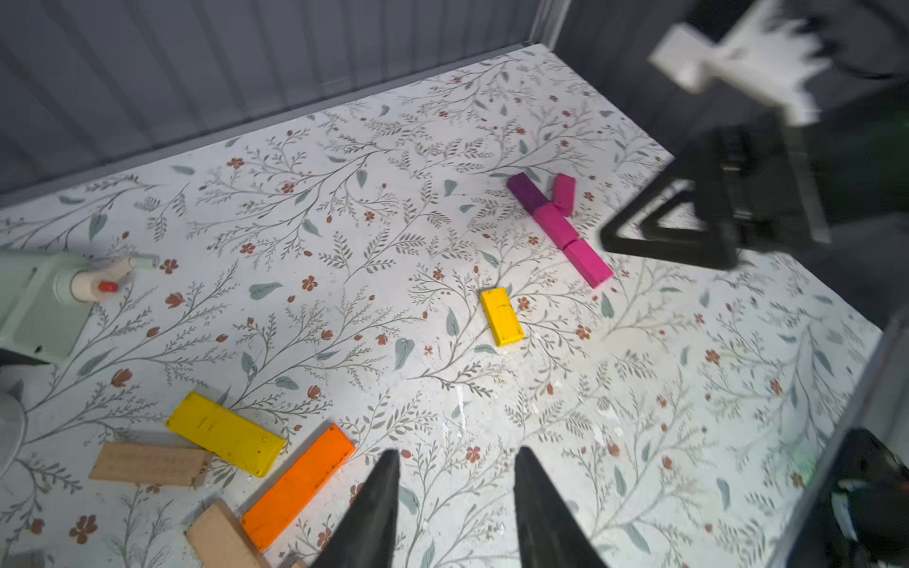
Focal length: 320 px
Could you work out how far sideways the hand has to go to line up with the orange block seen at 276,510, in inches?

5.4 inches left

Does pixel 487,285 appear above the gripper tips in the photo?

yes

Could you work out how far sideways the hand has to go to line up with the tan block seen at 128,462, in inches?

9.9 inches left

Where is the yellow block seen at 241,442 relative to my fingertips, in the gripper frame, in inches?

6.9 inches left, then 5.5 inches down, then 4.5 inches forward

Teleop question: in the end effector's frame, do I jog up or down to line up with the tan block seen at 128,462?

down

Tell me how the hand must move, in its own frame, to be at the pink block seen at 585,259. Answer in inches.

6.4 inches right, then 2.7 inches down, then 12.0 inches forward

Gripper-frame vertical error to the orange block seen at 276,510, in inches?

6.7 inches down

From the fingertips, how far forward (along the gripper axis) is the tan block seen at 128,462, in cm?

about 9.8 centimetres

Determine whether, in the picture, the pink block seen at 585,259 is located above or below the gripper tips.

above

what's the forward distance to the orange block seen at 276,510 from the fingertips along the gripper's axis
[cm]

about 8.3 centimetres

